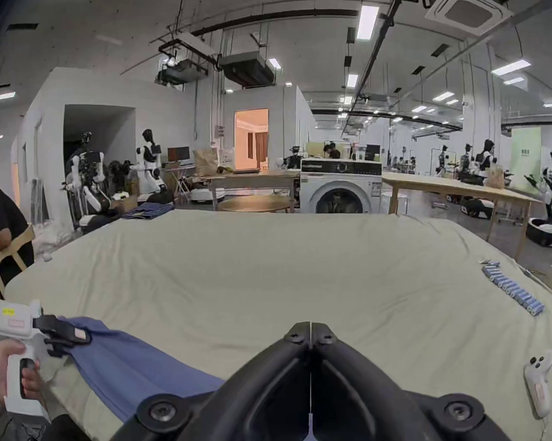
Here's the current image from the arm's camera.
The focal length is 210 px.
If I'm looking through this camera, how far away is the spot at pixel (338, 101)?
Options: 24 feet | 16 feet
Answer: 24 feet
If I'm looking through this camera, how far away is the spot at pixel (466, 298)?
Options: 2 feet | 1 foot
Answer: 1 foot
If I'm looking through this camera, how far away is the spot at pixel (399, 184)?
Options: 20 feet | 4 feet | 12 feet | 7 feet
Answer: 4 feet
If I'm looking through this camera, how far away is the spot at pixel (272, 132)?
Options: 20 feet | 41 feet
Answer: 20 feet
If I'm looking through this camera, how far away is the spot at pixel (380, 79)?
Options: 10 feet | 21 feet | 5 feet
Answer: 21 feet
